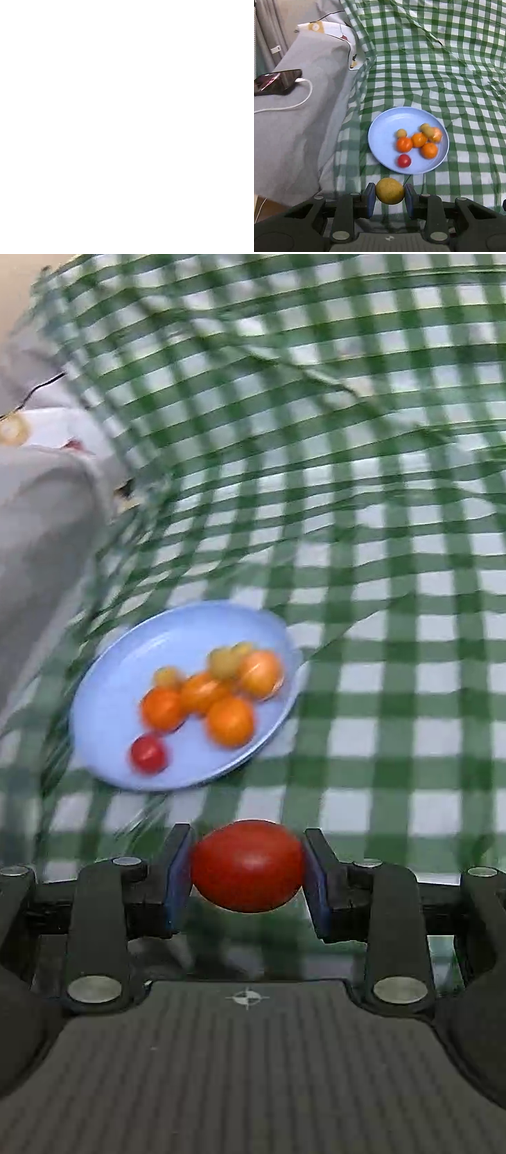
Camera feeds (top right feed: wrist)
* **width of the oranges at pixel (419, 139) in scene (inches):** 1.5
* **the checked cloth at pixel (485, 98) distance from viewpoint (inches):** 20.5
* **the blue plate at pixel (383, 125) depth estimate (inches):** 16.9
